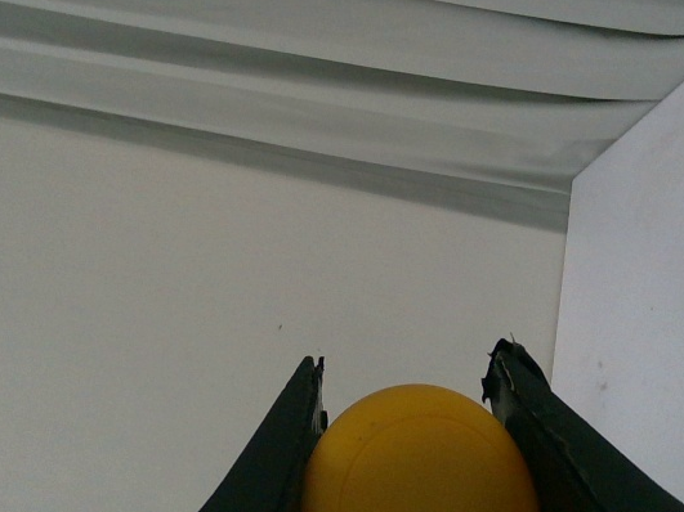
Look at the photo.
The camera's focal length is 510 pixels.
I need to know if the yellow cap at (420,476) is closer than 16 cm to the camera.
Yes

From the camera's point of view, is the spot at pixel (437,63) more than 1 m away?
No

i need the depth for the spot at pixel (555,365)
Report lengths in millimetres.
767

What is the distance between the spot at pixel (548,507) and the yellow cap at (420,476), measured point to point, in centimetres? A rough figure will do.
2

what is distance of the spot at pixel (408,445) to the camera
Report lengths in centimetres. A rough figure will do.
8

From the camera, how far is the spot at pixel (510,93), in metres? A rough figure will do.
0.61

